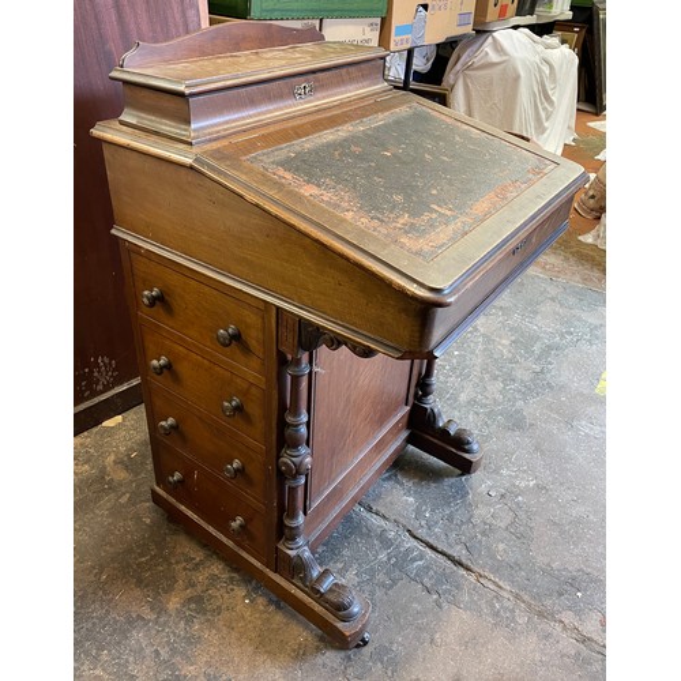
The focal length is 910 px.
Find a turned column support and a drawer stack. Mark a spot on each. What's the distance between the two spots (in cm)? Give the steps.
Turned column support: at (296, 515), depth ~ 149.8 cm
Drawer stack: at (204, 398), depth ~ 147.3 cm
Offset across the image ~ 24.3 cm
Depth offset = 149.8 - 147.3 = 2.5 cm
Total distance = sqrt(offset across the image**2 + depth offset**2) = sqrt(24.3**2 + 2.5**2) = 24.4 cm
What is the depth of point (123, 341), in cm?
191.5
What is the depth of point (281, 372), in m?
1.351
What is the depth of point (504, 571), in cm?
168.2
